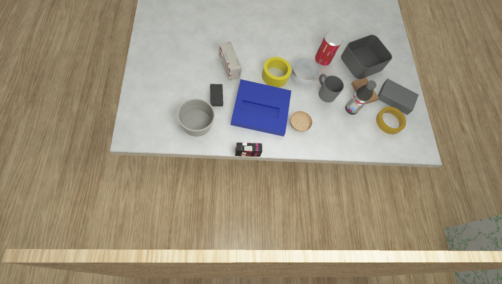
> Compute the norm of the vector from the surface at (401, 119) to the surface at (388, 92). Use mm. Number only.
114
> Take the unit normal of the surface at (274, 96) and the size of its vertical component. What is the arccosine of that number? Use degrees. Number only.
0
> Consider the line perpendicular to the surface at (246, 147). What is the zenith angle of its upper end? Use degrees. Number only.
2
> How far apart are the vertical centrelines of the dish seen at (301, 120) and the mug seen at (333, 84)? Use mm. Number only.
171
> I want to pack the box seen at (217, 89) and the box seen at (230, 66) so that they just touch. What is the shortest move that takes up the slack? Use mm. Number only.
37
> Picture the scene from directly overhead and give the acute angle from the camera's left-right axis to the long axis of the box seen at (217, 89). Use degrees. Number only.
86
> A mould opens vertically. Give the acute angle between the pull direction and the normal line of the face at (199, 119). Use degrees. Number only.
0
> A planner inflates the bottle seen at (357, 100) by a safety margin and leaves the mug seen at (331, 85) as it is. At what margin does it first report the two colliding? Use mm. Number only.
41
